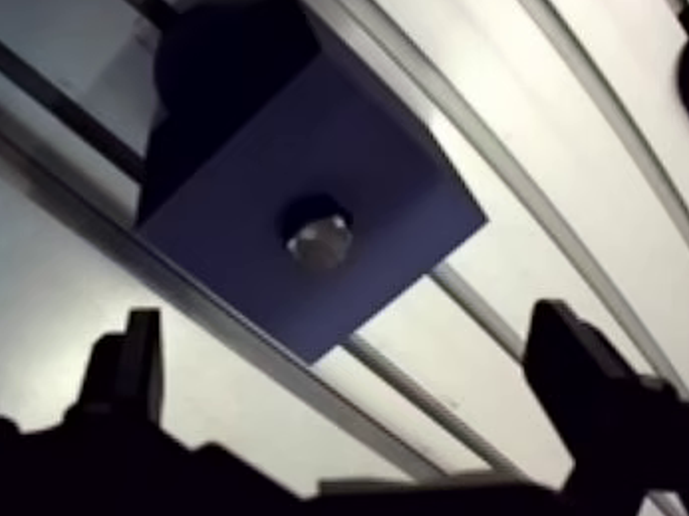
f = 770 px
Of the spot at (551, 128) and the grey-blue block at (251, 153), which lies nearer to the camera? -> The grey-blue block at (251, 153)
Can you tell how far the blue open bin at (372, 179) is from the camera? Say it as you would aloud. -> Not in view
Less than 20 centimetres from the camera: is that where the spot at (497, 403) is? -> No
If I'm looking through this camera, how far away is the spot at (80, 151)? Say it as you would aloud. -> Twenty-seven centimetres
Where in the image can you see the slotted table? -> (531, 32)
